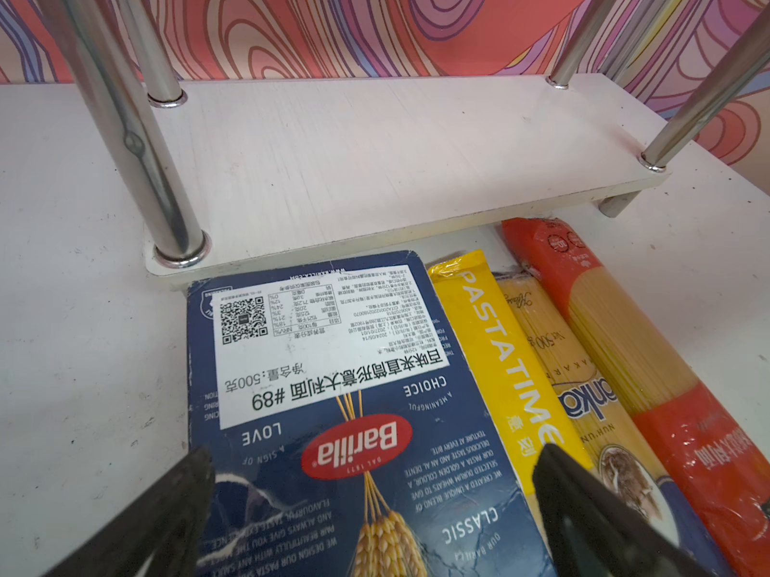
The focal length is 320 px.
(1) Tell me how much farther the gripper must advance to line up with the yellow PASTATIME pack seen at [531, 419]. In metres, please.
Solution: roughly 0.082 m
(2) My fingers vs the yellow PASTATIME pack seen at [531, 419]: how far apart, left to right? In metres, please.
Solution: right 0.100 m
